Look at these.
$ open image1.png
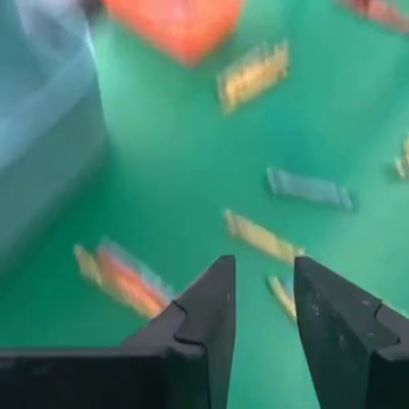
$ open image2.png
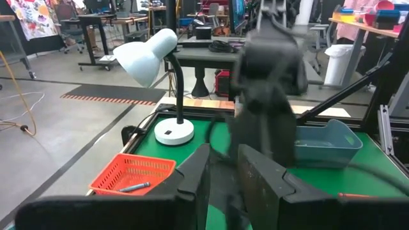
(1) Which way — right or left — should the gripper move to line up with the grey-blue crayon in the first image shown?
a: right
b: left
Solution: a
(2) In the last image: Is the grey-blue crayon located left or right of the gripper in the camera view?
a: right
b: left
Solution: b
